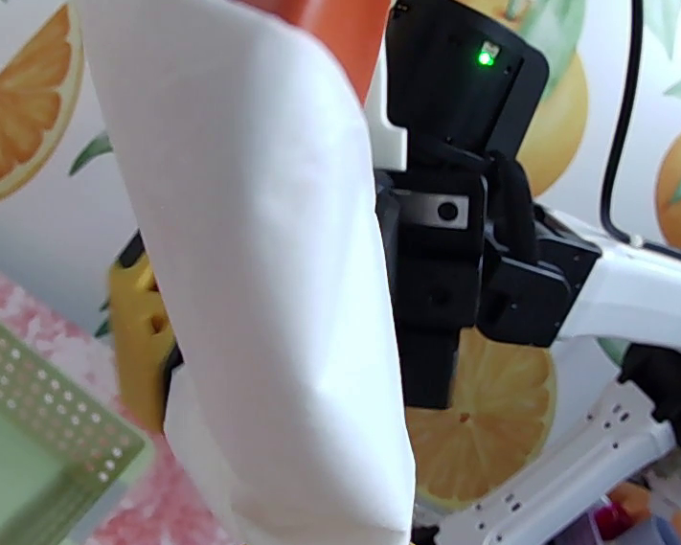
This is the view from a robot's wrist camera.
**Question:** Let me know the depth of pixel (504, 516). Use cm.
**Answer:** 44.2 centimeters

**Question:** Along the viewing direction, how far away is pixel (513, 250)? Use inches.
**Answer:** 10.5 inches

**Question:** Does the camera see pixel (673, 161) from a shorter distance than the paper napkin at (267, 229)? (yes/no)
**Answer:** no

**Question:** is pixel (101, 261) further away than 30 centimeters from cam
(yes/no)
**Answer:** yes

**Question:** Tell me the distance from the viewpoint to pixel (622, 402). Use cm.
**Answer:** 43.6 centimeters

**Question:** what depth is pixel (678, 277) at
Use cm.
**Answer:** 33.7 centimeters

